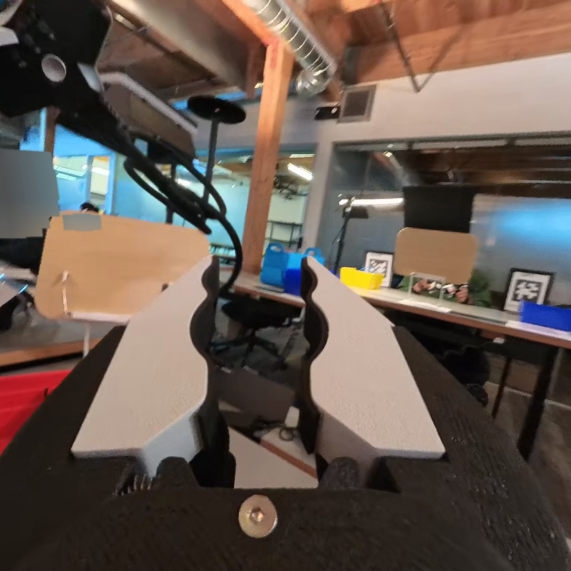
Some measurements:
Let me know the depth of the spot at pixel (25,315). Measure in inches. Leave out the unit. 35.9
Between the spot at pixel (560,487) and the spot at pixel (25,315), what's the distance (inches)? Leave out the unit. 105.8
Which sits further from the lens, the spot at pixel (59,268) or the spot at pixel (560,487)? spot at pixel (560,487)
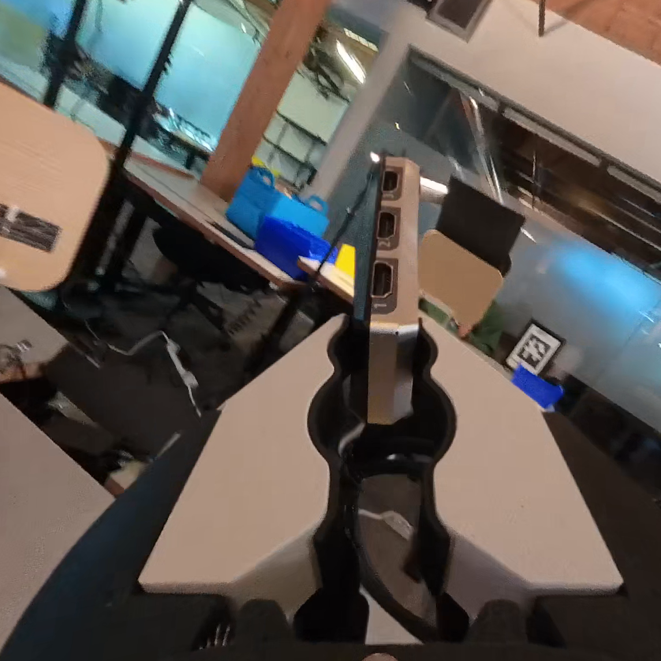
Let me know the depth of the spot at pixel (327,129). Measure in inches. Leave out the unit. 170.6
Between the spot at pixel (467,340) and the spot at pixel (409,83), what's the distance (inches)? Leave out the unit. 108.2
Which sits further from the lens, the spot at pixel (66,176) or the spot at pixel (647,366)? spot at pixel (647,366)
